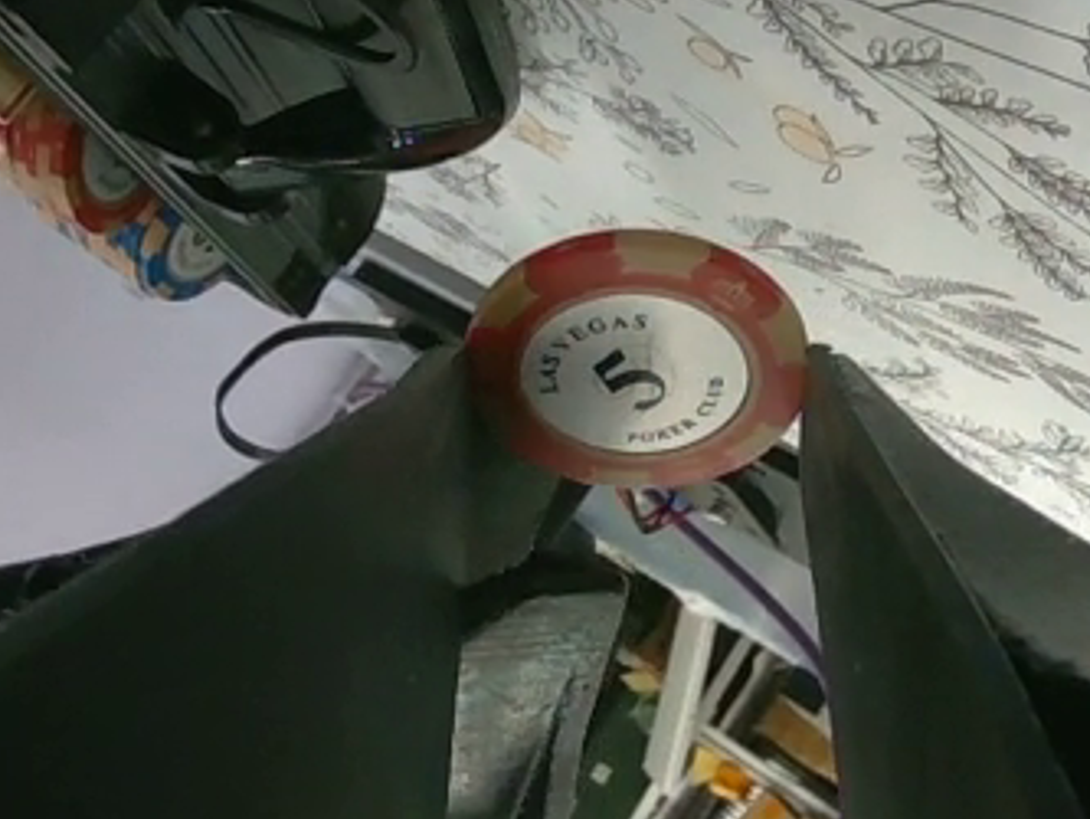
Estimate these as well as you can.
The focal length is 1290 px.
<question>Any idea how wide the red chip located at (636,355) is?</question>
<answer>roughly 1.5 in</answer>
